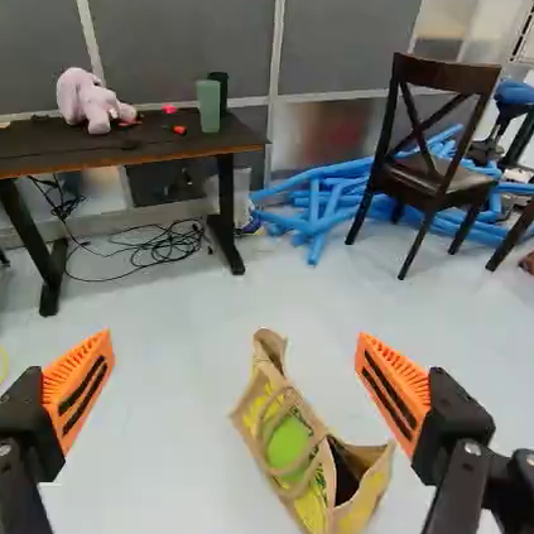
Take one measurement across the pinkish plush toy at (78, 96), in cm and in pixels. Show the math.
True span ≈ 25.9 cm
Opposite edges: (58, 79), (110, 124)
Apparent span = sqrt((110 - 58)^2 + (124 - 79)^2) = 69 px
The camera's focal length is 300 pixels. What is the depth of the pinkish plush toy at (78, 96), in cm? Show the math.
Distance from the camera = focal length * true span / apparent span = 300 * 25.9 / 69 = 112.6 cm
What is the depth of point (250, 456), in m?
0.915
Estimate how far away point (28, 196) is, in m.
1.434
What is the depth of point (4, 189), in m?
1.083
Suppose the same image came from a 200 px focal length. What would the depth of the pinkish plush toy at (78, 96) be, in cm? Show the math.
Distance from the camera = focal length * true span / apparent span = 200 * 25.9 / 69 = 75.1 cm
